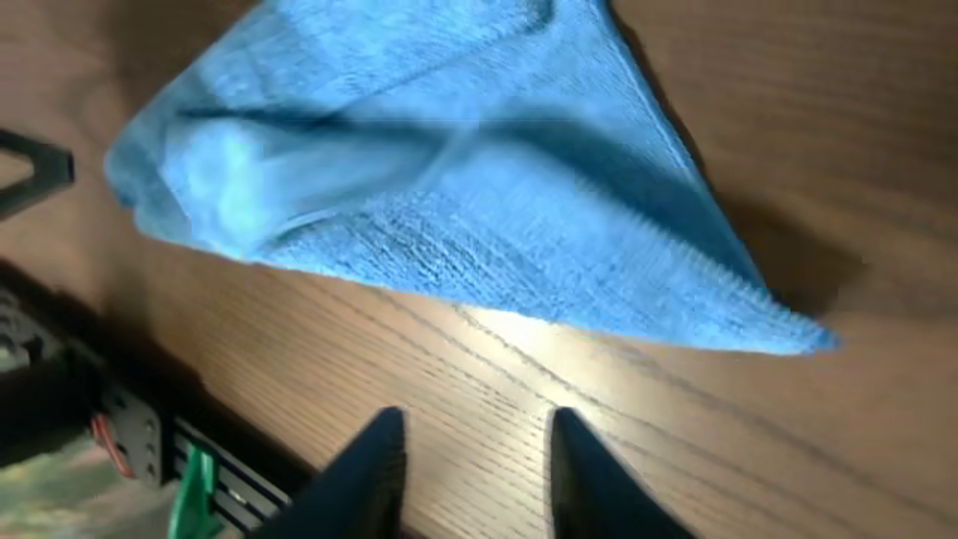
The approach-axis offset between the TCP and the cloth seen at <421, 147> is 13.3 centimeters.
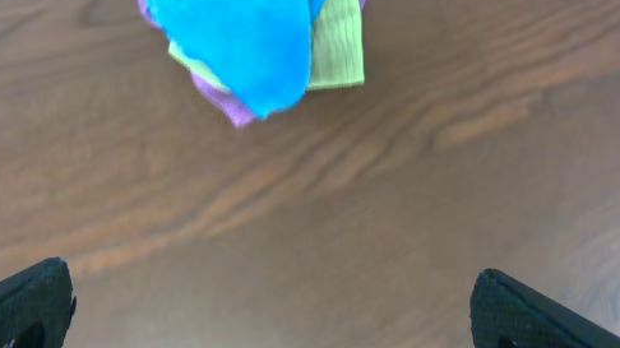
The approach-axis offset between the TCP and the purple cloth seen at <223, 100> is 29.7 centimeters.
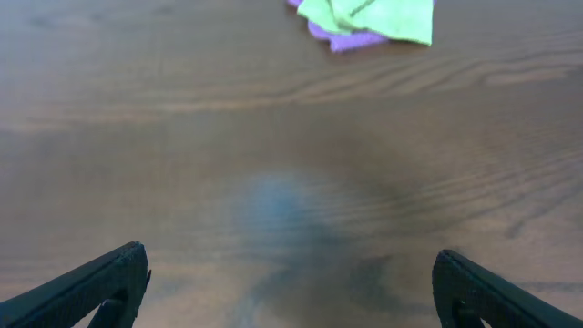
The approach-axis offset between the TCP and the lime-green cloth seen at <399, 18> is 35.8 centimeters.
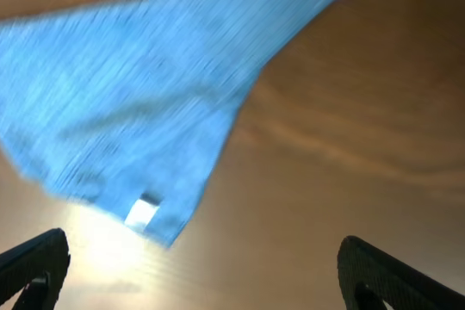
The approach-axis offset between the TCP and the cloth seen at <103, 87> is 18.6 centimeters.
